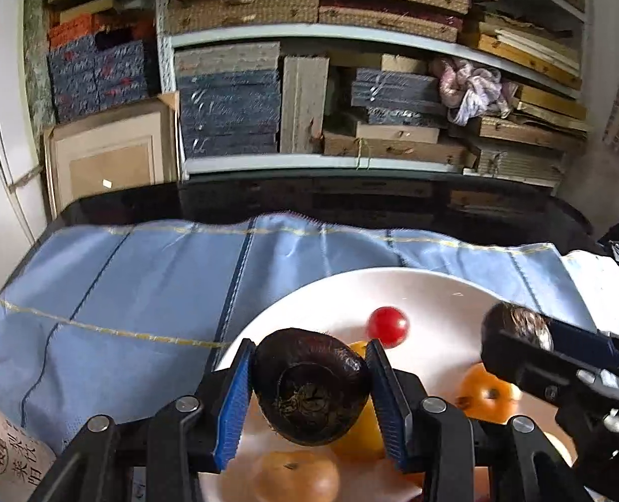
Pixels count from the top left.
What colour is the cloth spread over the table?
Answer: The cloth is blue.
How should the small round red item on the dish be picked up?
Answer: Gently, with a light grip.
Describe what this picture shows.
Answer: A black gripper holds a dark round item above a white dish of orange and red produce on a cloth-covered table, with a second gripper at the right and shelves of stacked boxes behind.
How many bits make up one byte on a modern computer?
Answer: Eight bits.
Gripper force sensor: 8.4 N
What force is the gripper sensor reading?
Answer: The gripper force sensor reads 8.4 N.
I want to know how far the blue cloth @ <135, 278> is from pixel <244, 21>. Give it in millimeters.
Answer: Best guess: 993 millimetres.
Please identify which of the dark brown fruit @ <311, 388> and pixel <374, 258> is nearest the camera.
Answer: The closer one is the dark brown fruit @ <311, 388>.
